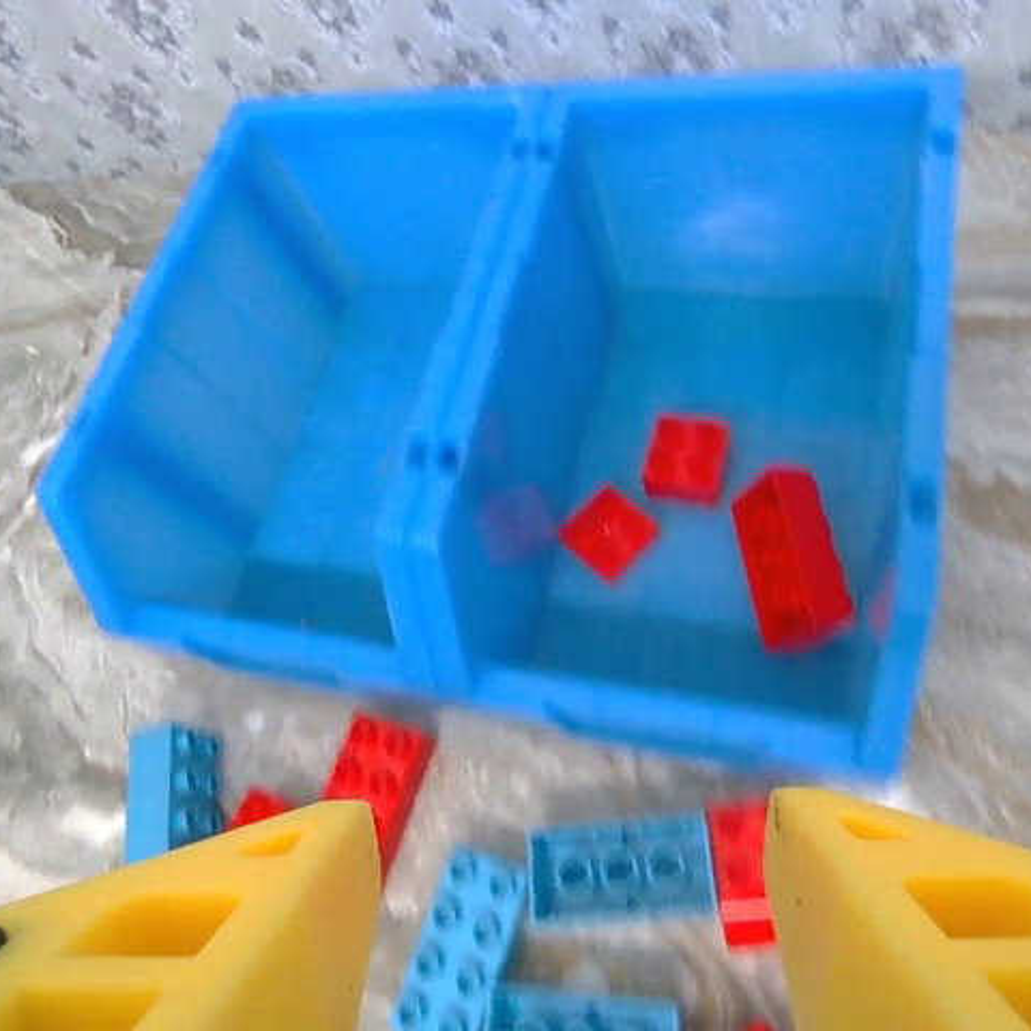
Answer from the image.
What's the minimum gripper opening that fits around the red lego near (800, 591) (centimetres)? 3.5 cm
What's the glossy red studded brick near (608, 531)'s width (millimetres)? 32 mm
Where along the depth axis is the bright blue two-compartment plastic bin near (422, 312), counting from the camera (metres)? 0.445 m
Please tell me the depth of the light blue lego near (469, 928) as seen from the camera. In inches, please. 11.5 in
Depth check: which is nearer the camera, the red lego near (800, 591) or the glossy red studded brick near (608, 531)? the red lego
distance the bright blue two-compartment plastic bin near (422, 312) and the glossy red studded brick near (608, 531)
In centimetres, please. 17.3 cm
